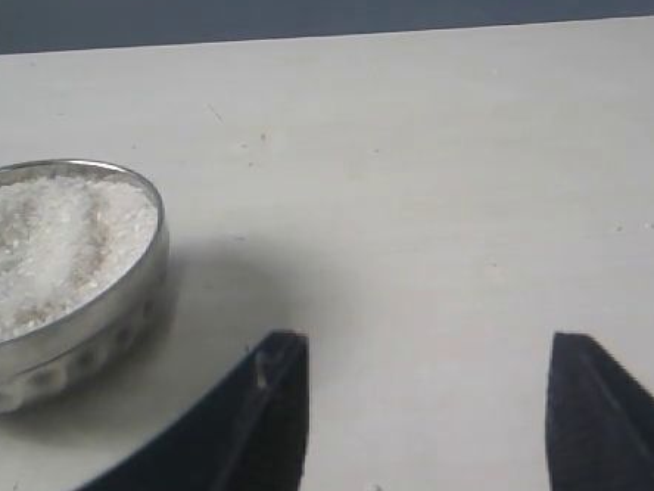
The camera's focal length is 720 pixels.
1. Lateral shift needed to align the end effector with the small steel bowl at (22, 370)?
156mm left or so.
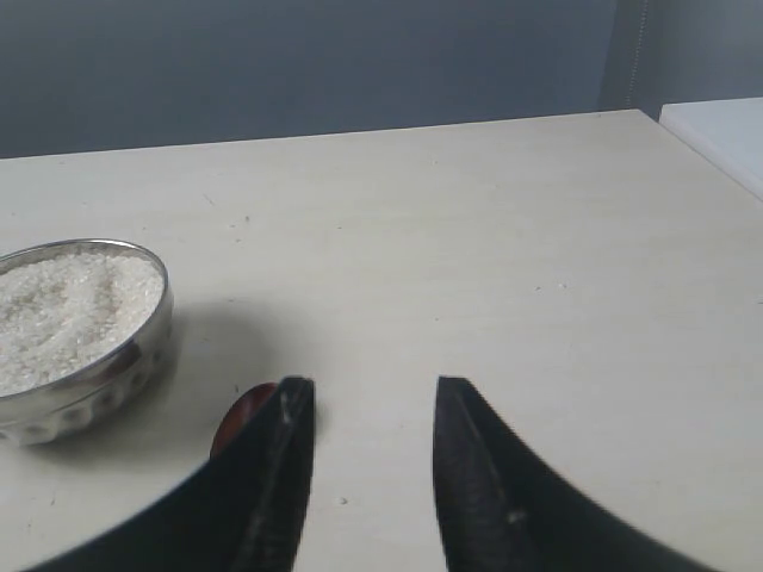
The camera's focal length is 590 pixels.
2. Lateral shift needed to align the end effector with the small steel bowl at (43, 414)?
158mm left or so.
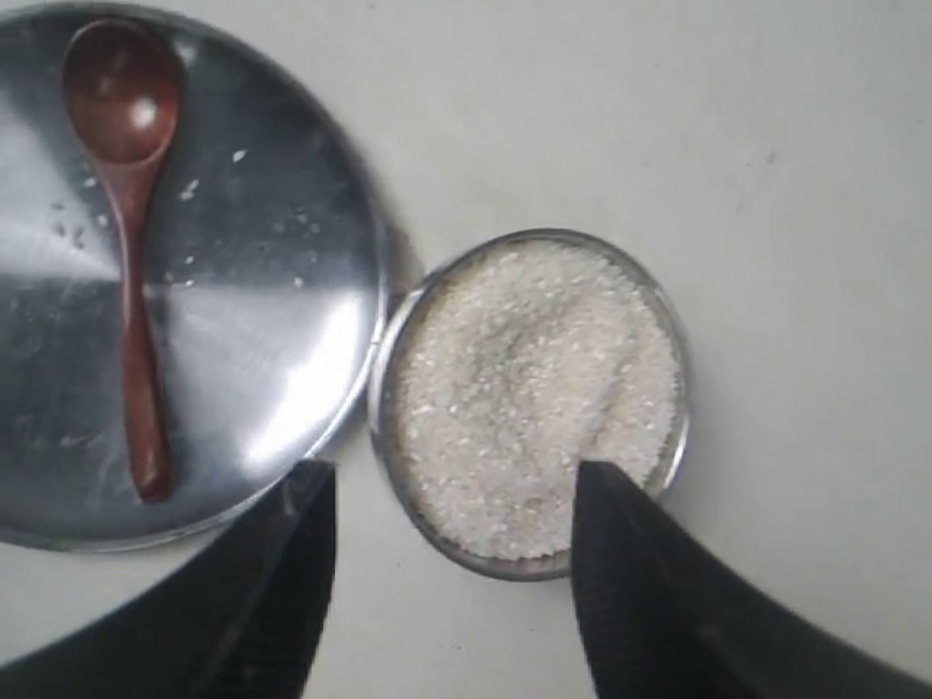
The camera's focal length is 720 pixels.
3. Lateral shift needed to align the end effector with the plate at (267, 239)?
80mm left or so.
